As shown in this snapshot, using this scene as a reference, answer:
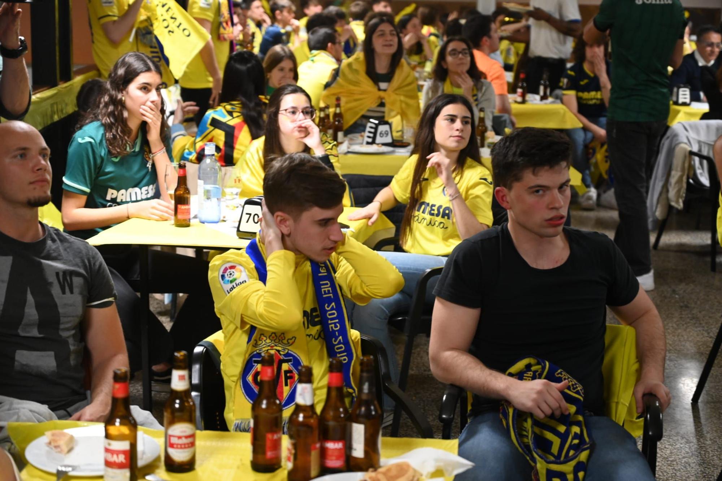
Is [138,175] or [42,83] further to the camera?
[42,83]

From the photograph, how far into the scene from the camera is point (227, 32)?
42.0 ft

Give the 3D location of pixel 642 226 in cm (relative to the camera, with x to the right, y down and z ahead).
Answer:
(163, -8, 989)

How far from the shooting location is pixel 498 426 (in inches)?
162

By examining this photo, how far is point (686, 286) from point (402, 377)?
4.34 meters

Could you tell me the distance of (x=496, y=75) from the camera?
12984 millimetres

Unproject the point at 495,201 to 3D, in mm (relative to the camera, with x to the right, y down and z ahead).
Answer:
(621, -181, 7875)

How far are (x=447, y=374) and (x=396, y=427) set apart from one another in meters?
1.73

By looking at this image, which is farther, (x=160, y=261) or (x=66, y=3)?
(x=66, y=3)

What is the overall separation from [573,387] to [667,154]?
754 centimetres

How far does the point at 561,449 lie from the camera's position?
154 inches

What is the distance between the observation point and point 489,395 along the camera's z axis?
4.08 metres

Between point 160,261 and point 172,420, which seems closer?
point 172,420

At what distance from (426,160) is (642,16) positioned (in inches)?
109

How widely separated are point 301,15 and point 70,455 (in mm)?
25830

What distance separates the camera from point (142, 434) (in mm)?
3307

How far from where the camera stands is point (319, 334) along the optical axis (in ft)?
14.2

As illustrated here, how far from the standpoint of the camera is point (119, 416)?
3.01m

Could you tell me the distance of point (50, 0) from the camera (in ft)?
32.9

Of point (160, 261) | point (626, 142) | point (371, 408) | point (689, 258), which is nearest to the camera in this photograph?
point (371, 408)

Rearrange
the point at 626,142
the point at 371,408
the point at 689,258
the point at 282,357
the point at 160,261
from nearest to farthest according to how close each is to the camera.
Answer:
1. the point at 371,408
2. the point at 282,357
3. the point at 160,261
4. the point at 626,142
5. the point at 689,258

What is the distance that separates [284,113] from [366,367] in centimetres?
430

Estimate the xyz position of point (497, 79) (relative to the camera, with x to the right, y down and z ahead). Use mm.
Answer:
(1045, -1227, 12977)
